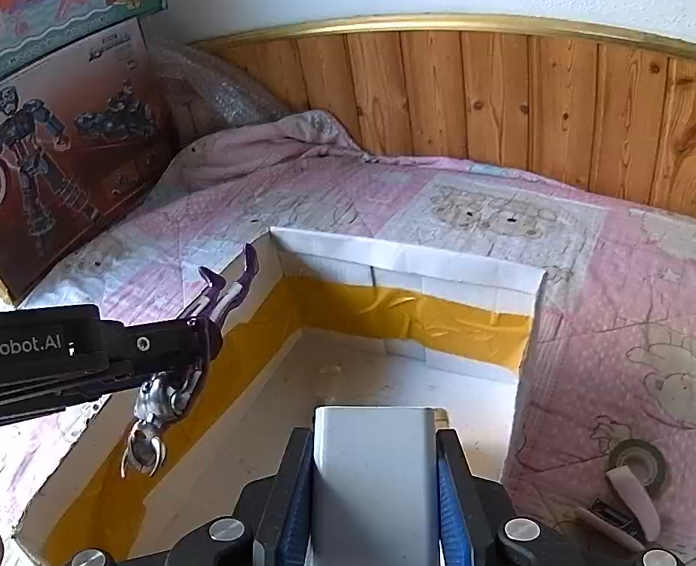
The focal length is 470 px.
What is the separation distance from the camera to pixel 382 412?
4.27 inches

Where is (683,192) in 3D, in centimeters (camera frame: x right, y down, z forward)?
(44.4, -13.2, 49.4)

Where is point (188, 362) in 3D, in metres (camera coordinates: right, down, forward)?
(-0.061, 0.029, 0.168)

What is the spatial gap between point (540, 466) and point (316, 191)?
1.644 feet

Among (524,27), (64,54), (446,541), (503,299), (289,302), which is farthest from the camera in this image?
(64,54)

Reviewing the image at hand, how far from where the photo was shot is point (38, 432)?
398 millimetres

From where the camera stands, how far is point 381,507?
96mm

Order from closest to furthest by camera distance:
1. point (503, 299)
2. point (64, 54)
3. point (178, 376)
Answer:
1. point (178, 376)
2. point (503, 299)
3. point (64, 54)

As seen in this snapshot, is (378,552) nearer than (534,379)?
Yes

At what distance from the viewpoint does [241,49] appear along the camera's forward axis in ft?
2.413

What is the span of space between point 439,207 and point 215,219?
32.3 cm

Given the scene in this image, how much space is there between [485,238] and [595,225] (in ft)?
0.477

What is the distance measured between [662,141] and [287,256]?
1.599 feet

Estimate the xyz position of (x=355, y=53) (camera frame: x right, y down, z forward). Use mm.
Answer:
(7, -348, 642)

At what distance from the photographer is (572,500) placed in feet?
0.880

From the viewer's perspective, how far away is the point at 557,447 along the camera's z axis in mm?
305

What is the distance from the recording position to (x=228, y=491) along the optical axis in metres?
0.322

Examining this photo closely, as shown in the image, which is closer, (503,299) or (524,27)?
(503,299)

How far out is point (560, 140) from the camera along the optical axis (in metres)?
0.562

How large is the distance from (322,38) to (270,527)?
0.717 m

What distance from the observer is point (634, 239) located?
475 mm

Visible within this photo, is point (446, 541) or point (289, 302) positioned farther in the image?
point (289, 302)

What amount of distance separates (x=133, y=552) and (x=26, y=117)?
2.134 ft
